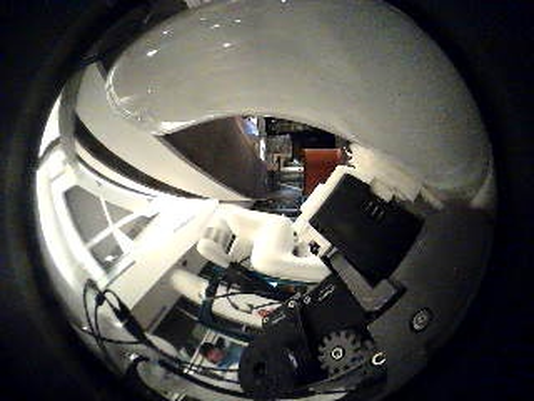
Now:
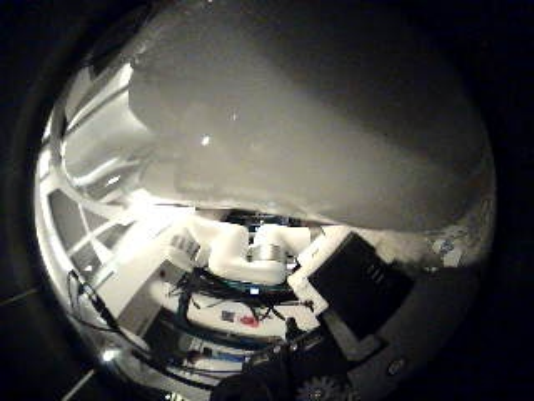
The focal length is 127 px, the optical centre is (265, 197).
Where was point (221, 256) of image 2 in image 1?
[265, 252]
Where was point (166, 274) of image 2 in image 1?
[188, 264]
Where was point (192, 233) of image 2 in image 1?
[229, 224]
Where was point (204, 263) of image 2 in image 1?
[241, 257]
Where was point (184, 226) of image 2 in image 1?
[220, 217]
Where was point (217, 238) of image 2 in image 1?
[258, 231]
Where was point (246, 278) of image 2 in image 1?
[295, 275]
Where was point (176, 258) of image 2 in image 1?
[210, 251]
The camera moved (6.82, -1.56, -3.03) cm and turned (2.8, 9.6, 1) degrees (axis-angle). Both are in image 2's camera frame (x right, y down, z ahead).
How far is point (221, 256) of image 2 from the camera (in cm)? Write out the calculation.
In image 1: (265, 252)
Lens distortion: too large to triangulate
Estimated depth: about 26.9 cm
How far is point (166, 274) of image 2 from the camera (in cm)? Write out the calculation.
In image 1: (188, 264)
Lens distortion: too large to triangulate
Estimated depth: about 242.3 cm
